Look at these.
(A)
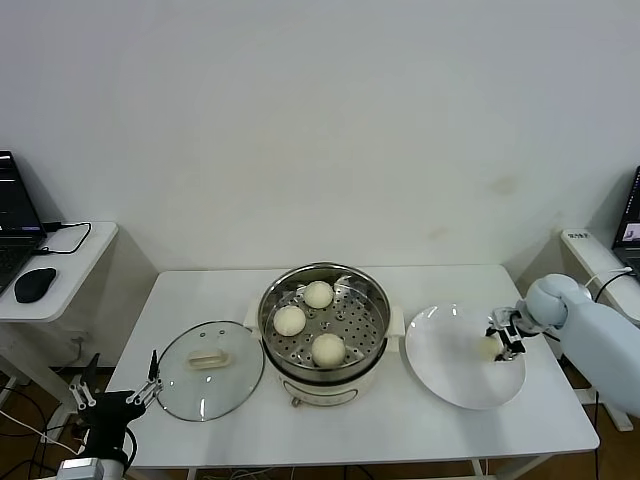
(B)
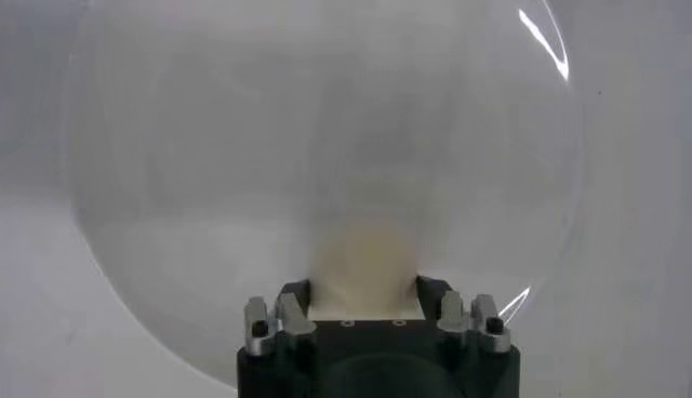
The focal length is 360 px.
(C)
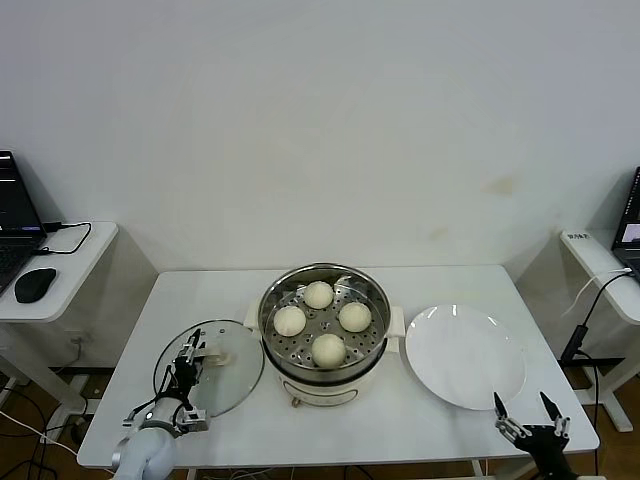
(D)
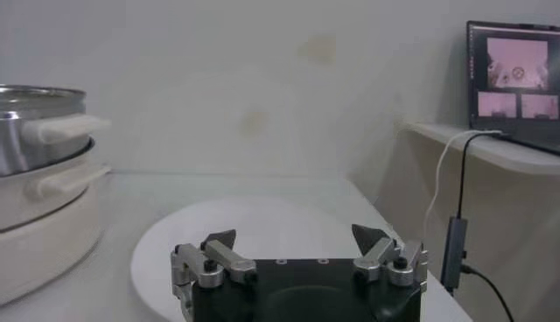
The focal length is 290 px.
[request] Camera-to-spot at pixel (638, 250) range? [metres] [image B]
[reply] The spot at pixel (638, 250) sits about 0.312m away.
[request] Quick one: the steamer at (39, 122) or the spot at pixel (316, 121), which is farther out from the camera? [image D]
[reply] The spot at pixel (316, 121).
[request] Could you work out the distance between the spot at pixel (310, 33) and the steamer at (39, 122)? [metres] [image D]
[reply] Roughly 0.561m in a straight line.
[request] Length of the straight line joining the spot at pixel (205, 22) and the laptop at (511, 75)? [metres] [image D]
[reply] roughly 0.742m
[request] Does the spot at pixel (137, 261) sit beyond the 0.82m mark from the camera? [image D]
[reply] Nope.
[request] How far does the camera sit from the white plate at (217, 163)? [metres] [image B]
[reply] Depth: 0.216m.
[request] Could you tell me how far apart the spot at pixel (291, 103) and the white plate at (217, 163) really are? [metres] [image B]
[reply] Just about 0.058m.
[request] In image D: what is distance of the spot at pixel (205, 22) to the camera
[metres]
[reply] Maybe 0.652m.
